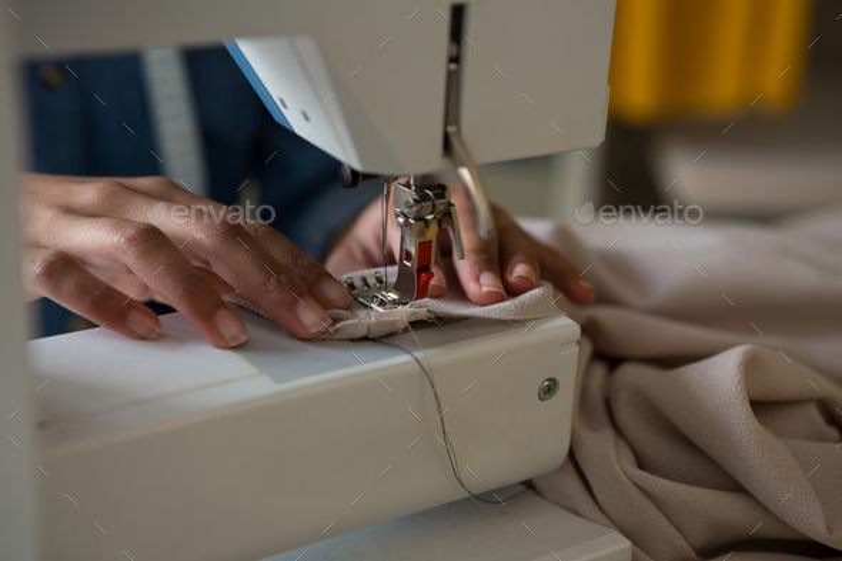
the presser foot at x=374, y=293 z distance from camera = 40.3cm.
